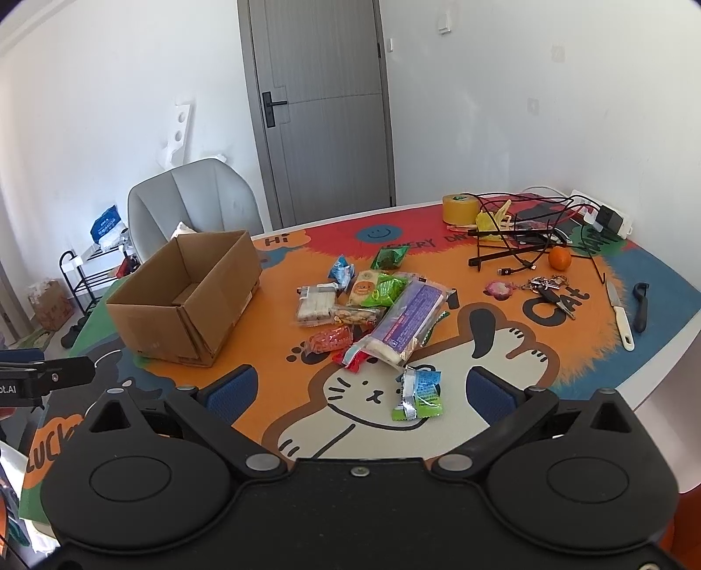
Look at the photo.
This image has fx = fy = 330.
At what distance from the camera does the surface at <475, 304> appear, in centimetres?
43.3 cm
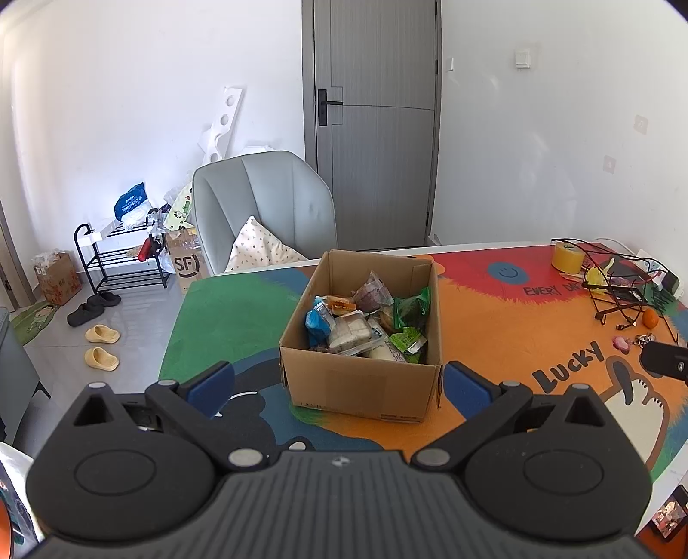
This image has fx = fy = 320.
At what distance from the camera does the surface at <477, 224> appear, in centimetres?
160.2 cm
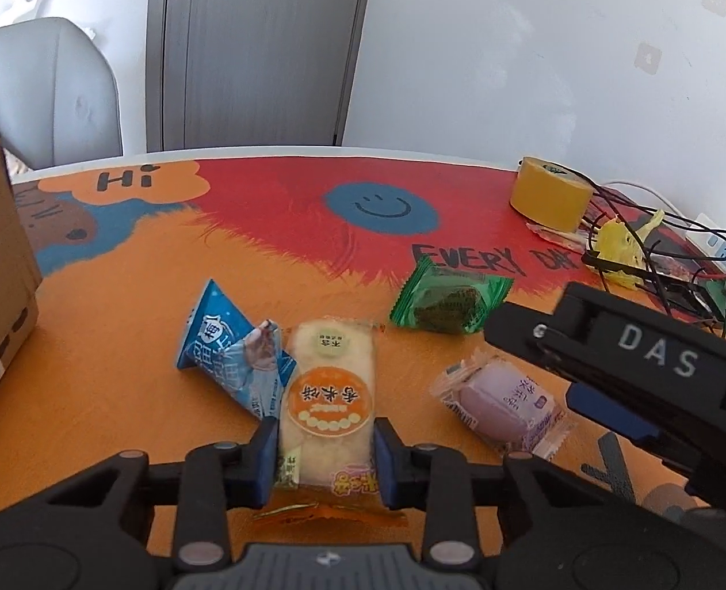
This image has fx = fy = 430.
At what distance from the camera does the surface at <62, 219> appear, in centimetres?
25.3 cm
